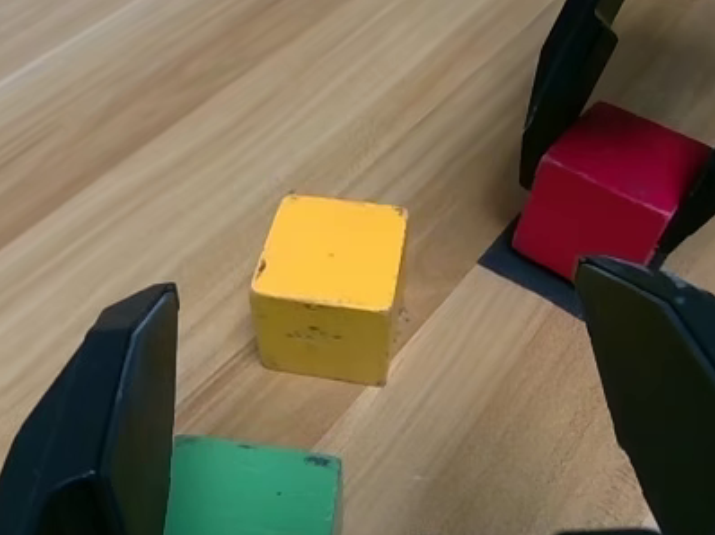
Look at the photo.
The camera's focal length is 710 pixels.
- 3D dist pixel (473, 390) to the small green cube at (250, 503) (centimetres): 9.2
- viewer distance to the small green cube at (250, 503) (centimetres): 15.3
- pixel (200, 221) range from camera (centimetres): 26.5
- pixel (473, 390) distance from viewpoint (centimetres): 22.3
